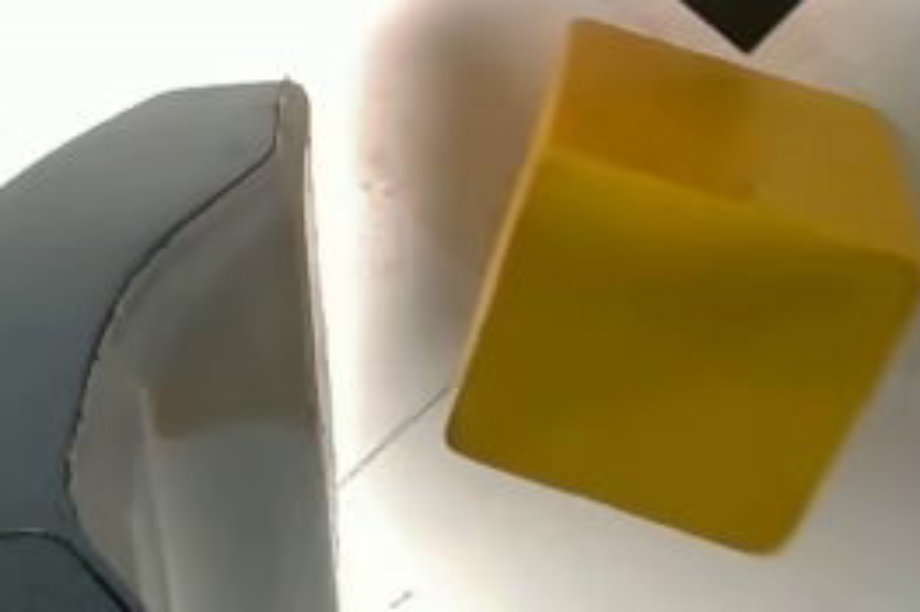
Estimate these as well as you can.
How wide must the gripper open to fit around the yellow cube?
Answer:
4.1 cm
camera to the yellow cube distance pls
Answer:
13.9 cm
